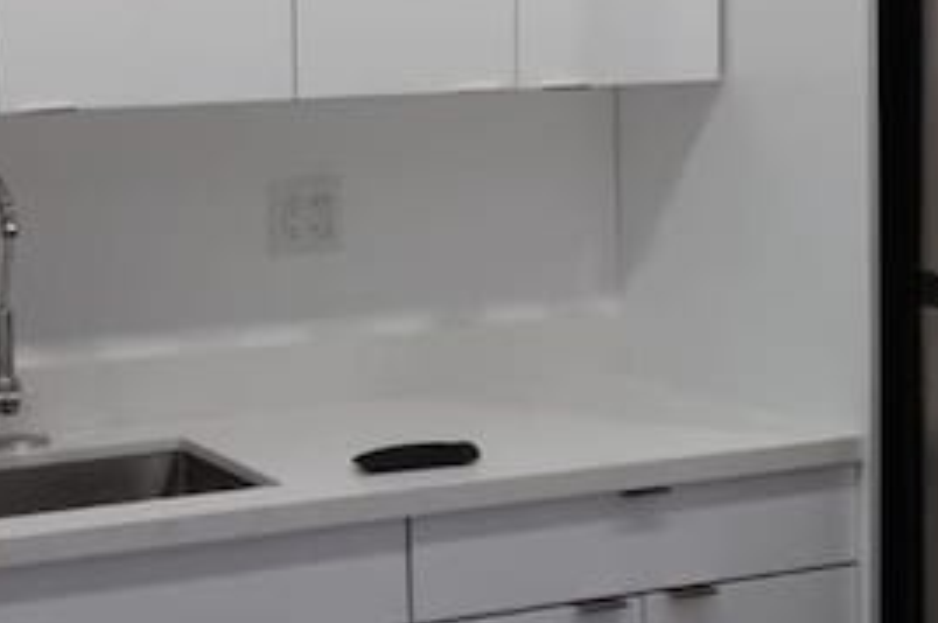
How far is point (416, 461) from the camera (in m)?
2.861
